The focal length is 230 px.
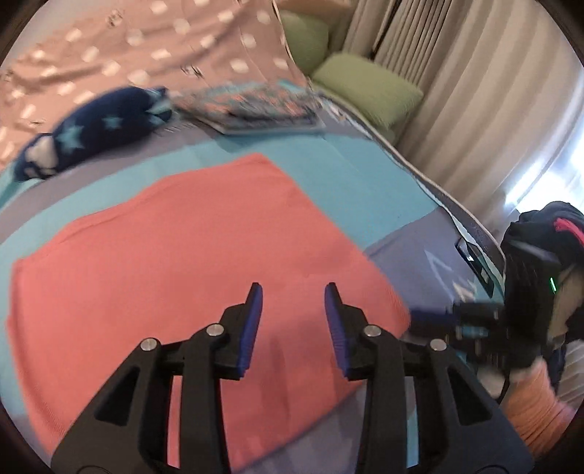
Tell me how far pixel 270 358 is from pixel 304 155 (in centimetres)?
29.0

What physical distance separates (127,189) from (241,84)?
64.0 centimetres

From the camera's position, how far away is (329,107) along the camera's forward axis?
622 millimetres

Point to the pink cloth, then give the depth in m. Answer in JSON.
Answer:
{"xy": [189, 255], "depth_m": 0.193}

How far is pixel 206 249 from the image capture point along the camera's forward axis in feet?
0.657

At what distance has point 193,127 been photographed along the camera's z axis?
1.082 ft

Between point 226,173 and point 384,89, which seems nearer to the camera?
point 226,173

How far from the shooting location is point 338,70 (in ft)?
3.034

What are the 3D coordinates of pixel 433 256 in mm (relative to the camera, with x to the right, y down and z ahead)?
(215, 39, 293)

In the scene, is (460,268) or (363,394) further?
(460,268)

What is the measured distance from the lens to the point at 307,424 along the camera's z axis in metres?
0.125

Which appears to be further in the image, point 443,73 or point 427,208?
point 443,73

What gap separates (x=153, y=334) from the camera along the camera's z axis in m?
0.142

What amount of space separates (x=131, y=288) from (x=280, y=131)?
12.83 inches

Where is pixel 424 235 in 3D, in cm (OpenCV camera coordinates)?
(21.6, 0.7, 32.3)

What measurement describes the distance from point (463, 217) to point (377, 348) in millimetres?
640

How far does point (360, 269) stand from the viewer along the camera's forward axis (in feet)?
0.719

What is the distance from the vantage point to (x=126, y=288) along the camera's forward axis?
0.513ft
